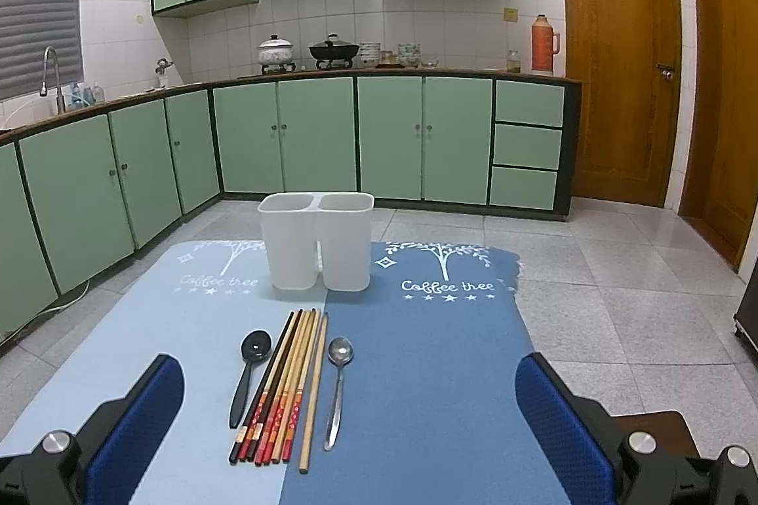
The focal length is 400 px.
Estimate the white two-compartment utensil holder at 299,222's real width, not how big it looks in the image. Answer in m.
0.142 meters.

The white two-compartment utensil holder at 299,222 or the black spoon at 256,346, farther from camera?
The white two-compartment utensil holder.

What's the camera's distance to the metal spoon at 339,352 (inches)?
17.2 inches.

